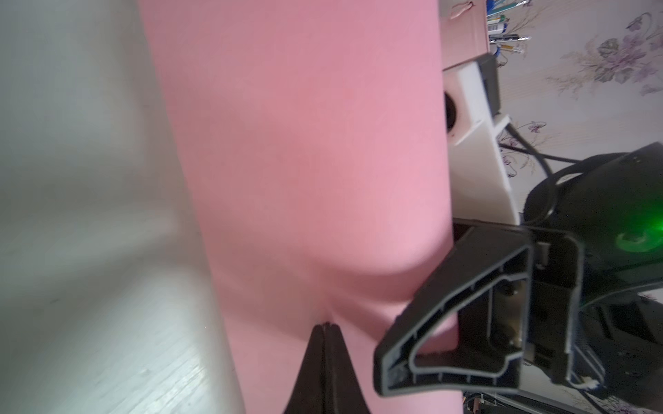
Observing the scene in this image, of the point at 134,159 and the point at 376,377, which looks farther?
the point at 134,159

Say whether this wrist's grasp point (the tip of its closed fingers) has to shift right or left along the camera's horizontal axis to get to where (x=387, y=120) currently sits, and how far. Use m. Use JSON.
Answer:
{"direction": "right", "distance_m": 0.018}

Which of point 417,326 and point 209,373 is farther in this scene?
point 209,373

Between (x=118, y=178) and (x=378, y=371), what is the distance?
4.82 inches

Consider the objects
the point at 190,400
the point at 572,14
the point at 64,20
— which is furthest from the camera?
the point at 572,14

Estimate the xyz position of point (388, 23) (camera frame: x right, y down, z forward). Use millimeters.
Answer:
(16, -46, 63)

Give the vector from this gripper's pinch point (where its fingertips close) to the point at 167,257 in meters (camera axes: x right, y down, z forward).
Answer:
(-0.077, -0.026, 0.016)

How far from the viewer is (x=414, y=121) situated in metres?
0.073

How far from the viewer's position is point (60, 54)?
0.084 m

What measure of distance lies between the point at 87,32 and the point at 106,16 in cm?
1.1

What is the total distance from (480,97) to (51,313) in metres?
0.191

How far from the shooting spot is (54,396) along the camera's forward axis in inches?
3.25

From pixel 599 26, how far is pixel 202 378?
26.66 inches

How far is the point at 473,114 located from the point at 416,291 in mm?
78

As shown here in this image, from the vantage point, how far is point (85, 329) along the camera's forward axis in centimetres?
8.9

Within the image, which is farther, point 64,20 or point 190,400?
point 190,400

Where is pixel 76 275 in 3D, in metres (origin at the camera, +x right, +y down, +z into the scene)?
(-0.095, 0.025, 0.088)

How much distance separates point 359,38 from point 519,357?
0.136 meters

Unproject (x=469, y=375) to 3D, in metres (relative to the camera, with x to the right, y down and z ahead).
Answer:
(0.059, 0.067, 0.097)

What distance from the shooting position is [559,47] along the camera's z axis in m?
0.412

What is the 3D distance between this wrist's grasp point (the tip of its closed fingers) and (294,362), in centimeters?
2.8

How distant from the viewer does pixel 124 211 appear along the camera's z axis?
0.323 ft

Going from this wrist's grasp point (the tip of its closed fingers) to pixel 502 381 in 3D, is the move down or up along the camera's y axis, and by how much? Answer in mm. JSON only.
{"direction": "down", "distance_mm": 23}

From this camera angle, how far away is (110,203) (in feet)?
0.312

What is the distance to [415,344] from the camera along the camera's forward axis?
8.3 centimetres

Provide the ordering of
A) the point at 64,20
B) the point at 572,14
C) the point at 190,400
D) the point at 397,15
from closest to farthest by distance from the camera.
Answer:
the point at 397,15 < the point at 64,20 < the point at 190,400 < the point at 572,14

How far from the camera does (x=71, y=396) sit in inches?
3.38
